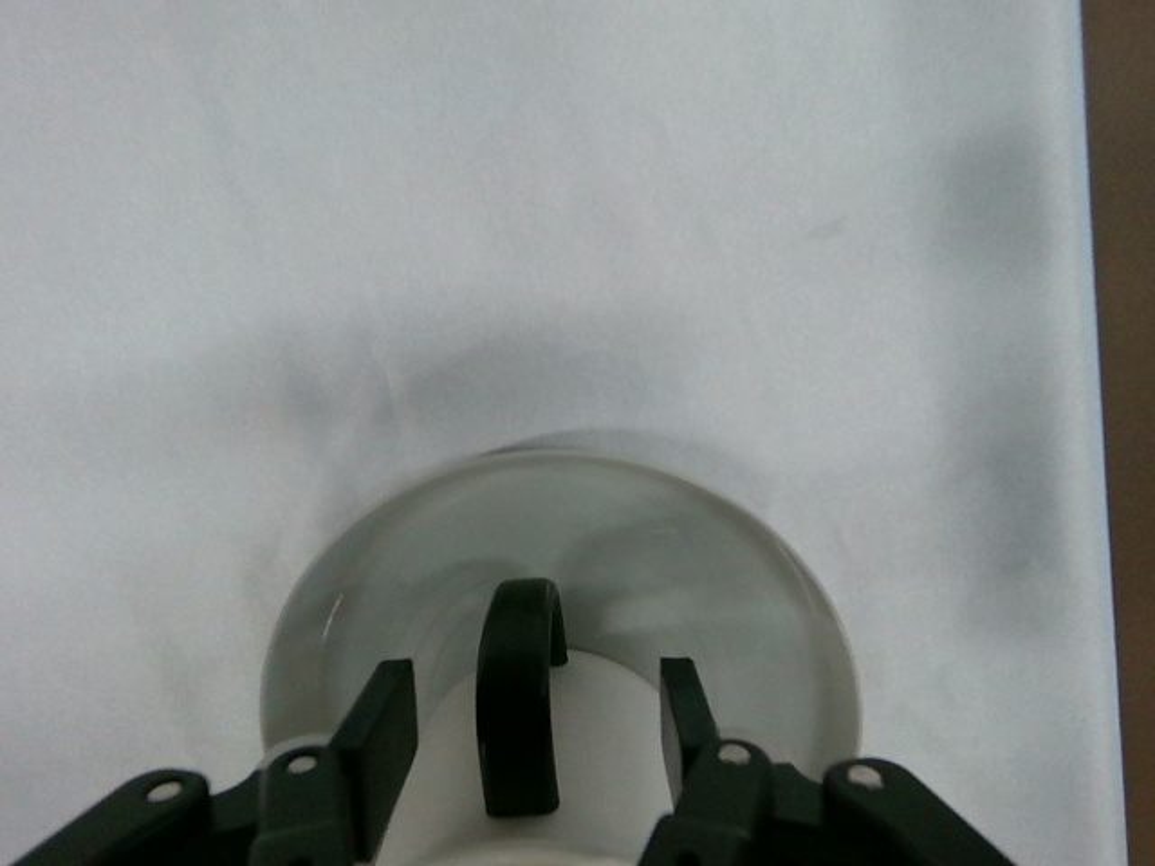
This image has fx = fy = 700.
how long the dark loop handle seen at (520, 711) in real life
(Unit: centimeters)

About 5.4 cm.

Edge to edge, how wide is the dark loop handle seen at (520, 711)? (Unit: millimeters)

About 15 mm.

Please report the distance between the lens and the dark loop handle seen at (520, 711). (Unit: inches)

About 5.7 in.

